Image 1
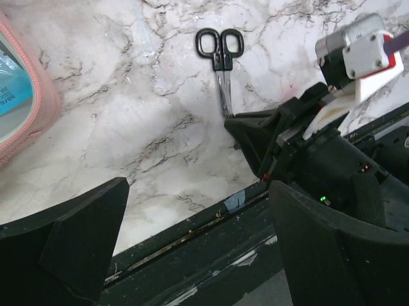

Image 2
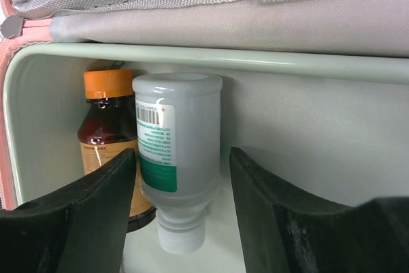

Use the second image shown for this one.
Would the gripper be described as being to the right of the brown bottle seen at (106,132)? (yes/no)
yes

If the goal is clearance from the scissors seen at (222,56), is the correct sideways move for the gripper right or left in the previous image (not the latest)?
left

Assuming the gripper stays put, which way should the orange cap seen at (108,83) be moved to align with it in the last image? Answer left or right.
right

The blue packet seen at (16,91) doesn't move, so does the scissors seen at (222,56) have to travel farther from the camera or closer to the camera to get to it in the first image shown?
closer

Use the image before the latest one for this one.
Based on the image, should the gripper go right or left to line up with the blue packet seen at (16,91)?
left

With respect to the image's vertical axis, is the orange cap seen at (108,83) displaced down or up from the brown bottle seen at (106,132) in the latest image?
up

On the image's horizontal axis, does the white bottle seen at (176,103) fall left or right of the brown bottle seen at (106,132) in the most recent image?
right

